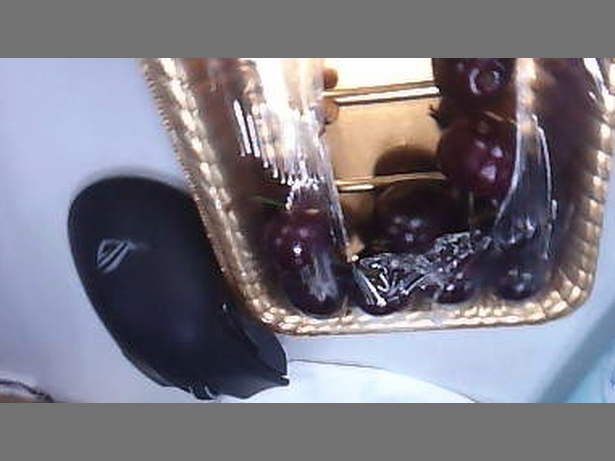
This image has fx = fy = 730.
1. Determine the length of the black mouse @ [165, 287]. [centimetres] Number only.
11.0
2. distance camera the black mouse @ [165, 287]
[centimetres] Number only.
28.3
